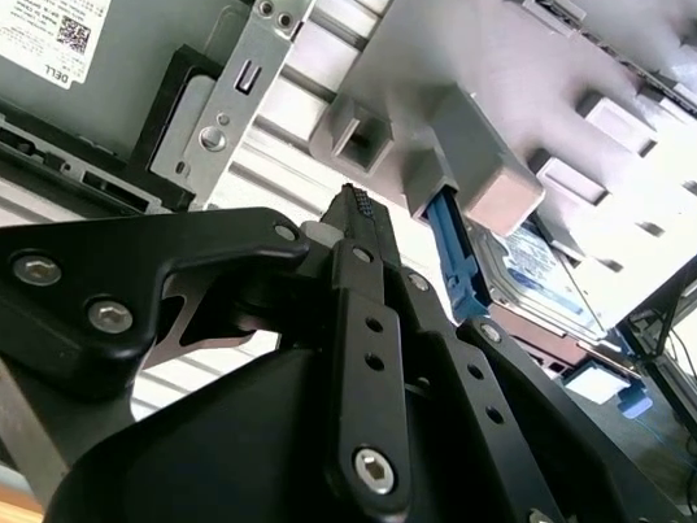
How far are the disk at 539,270 and point 506,164 from each other? Roughly is fine.
Answer:
about 11 centimetres
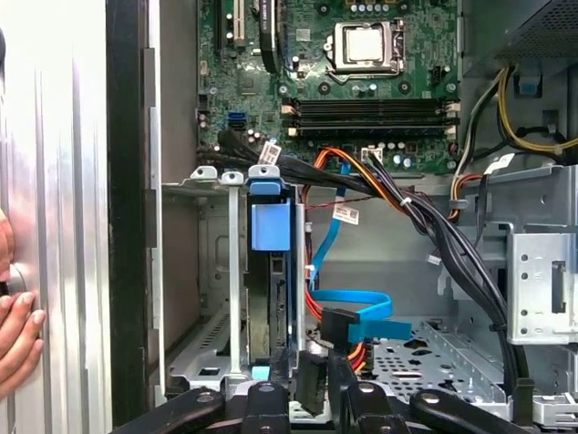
How far are point 354,43 and point 19,180 from each other? Roughly is fine.
Answer:
about 36 centimetres
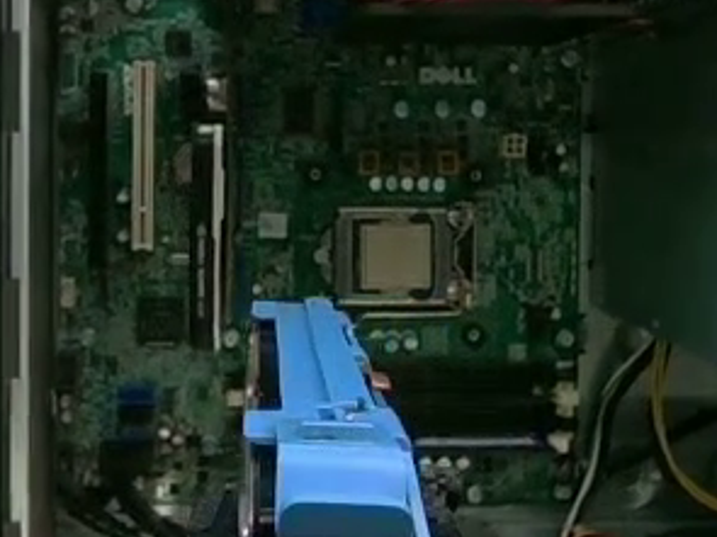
How far are point 127,37 and the blue carrier rail at 341,533 from each other? Roughly is fine.
Answer:
about 34 centimetres
